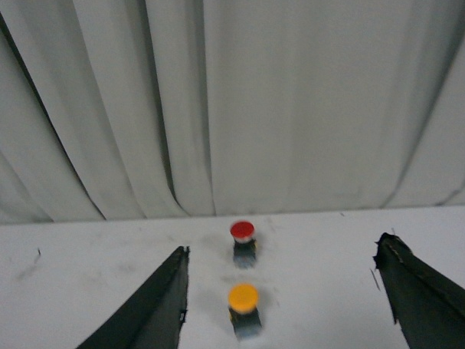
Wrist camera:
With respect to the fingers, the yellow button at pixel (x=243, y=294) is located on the left.
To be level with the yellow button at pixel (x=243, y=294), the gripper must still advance 18 centimetres.
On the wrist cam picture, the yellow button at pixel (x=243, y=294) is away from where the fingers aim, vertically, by 24 centimetres down.
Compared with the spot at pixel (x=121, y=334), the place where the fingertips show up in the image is higher.
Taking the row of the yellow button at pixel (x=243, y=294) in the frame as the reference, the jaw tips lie above it.
